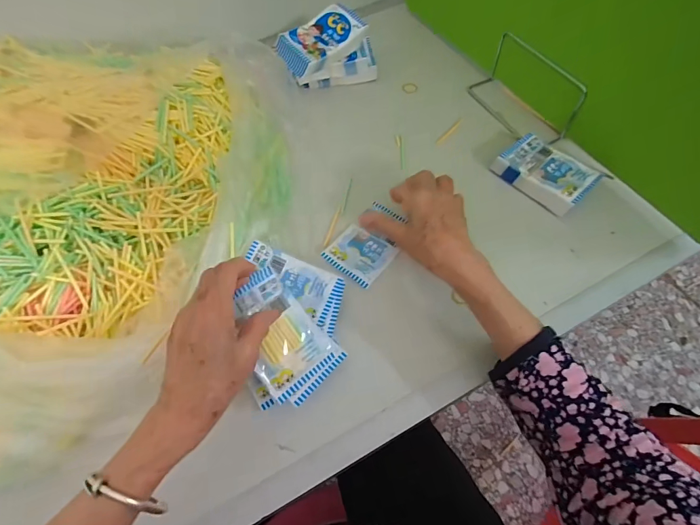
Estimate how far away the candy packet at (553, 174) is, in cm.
46.9
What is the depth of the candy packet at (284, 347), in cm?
34.8
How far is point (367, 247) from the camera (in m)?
0.436
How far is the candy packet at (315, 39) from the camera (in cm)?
53.0
